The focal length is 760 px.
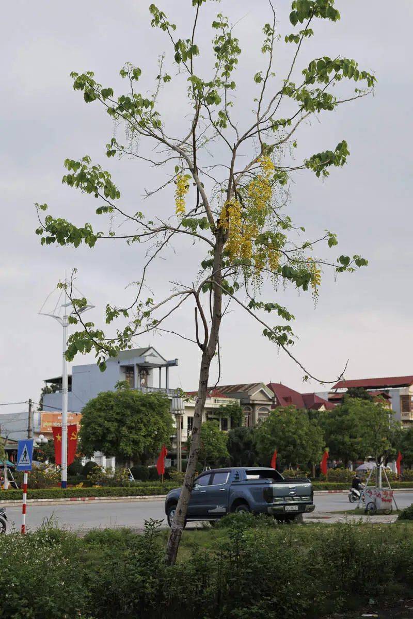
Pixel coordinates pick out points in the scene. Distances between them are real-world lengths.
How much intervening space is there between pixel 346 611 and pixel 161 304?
4044 millimetres

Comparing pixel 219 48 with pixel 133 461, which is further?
pixel 133 461

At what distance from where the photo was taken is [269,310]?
9625mm

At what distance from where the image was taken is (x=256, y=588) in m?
7.55

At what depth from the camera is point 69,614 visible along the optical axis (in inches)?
248

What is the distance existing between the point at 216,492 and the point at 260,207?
41.0 feet

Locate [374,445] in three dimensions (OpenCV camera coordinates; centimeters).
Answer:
(726, 592, 3288)

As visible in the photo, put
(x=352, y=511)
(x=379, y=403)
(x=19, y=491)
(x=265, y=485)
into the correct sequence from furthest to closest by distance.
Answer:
(x=379, y=403) > (x=19, y=491) > (x=352, y=511) > (x=265, y=485)

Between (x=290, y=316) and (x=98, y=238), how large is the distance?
2559 millimetres

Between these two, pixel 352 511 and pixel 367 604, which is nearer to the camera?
pixel 367 604

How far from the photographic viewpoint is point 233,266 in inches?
355

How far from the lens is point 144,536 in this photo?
26.9ft

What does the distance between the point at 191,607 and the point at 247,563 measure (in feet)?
2.31

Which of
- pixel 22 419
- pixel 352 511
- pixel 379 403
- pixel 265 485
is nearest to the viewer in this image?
pixel 265 485

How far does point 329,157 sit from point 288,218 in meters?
0.98

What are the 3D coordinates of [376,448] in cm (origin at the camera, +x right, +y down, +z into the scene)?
(672, 551, 3003)

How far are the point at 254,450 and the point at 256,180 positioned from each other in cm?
6584

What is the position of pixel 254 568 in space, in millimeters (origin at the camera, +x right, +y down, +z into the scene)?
(480, 2602, 7621)

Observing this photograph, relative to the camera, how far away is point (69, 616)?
6277mm

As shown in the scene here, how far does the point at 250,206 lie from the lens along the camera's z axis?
9.27 meters

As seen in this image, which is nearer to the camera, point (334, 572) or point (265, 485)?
point (334, 572)

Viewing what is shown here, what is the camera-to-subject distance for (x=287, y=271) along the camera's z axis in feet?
28.6

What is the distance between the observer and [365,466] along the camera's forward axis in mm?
38000
